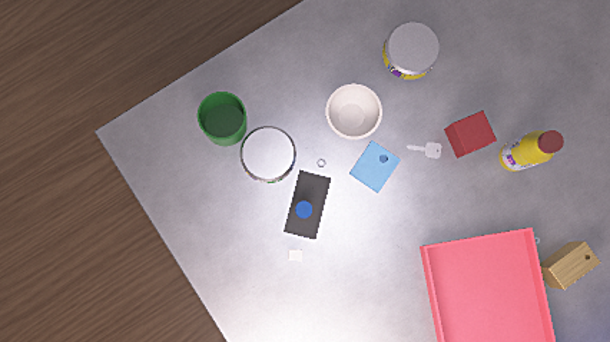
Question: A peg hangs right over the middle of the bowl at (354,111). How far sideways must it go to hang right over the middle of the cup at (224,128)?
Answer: roughly 19.7 cm

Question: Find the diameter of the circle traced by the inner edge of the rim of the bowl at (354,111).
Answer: roughly 7.7 cm

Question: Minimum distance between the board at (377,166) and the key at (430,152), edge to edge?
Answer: roughly 2.4 cm

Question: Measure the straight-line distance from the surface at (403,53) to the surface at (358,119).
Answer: roughly 11.9 cm

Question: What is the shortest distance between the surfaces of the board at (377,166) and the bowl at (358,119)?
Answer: roughly 1.1 cm

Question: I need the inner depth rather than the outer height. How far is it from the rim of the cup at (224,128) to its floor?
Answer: roughly 6.1 cm

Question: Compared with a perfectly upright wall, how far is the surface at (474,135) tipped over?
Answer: roughly 90°

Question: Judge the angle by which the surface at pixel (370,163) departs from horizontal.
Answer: roughly 0°

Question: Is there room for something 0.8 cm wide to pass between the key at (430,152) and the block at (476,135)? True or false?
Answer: true

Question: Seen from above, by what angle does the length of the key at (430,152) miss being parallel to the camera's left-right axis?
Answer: roughly 8°

